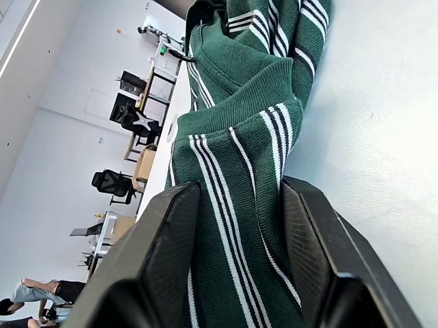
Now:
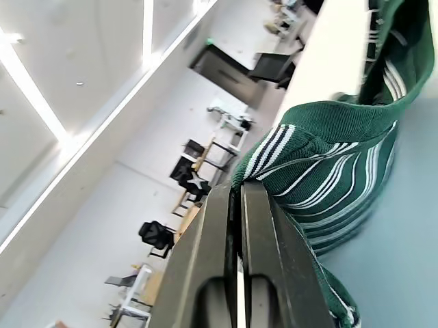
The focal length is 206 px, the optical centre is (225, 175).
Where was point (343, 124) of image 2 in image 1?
moved
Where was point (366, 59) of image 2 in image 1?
moved
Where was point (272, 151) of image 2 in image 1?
moved
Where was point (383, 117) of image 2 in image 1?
moved
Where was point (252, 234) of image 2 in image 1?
on the gripper
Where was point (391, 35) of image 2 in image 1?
moved
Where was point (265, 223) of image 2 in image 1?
on the gripper
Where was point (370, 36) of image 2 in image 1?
moved
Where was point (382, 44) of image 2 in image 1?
moved
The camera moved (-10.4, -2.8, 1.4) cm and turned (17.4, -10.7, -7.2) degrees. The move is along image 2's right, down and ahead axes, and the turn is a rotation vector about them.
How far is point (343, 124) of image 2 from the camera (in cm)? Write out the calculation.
In image 1: it moved, so can't triangulate
Estimated depth ≈ 9.8 cm
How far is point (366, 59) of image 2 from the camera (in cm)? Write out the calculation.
In image 1: it moved, so can't triangulate
Estimated depth ≈ 16.7 cm
